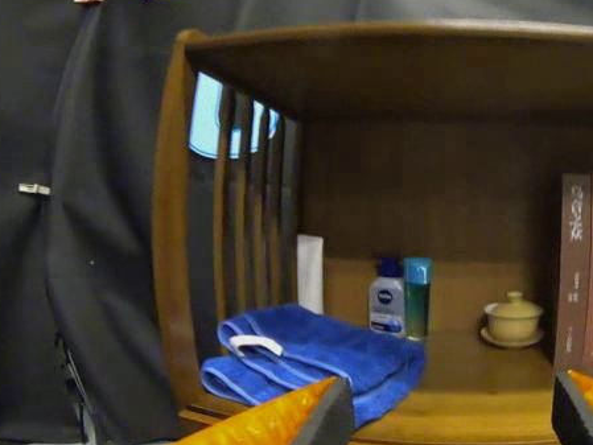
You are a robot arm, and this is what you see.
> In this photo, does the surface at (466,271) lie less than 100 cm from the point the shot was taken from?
yes
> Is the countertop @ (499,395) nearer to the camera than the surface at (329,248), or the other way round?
countertop @ (499,395)
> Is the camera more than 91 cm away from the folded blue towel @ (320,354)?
no
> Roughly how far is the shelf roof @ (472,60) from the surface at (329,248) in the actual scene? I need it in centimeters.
40.7
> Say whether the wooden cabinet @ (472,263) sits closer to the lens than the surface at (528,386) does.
no
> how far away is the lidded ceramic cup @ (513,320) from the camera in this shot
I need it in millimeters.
492
